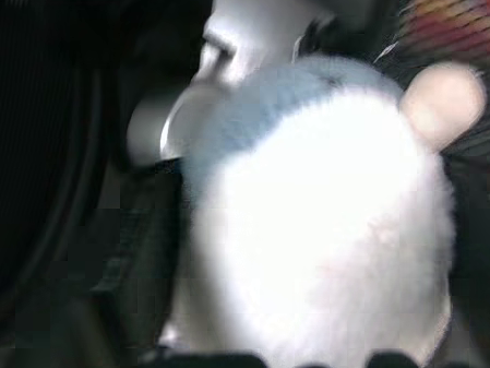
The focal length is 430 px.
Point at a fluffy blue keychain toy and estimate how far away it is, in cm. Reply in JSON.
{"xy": [317, 254], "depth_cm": 7.8}
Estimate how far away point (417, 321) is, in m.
0.083
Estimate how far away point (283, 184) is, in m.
0.081
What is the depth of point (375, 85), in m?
0.090
